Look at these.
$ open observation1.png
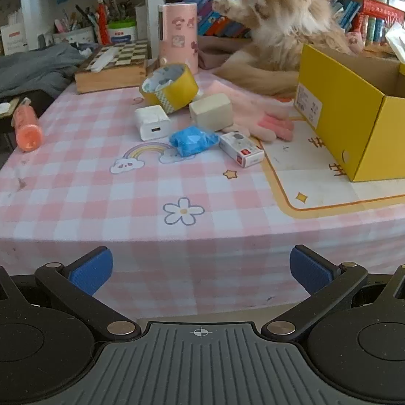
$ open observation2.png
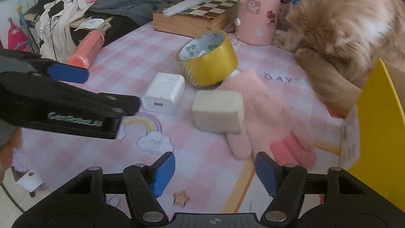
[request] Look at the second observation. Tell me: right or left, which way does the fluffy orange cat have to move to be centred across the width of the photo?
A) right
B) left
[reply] B
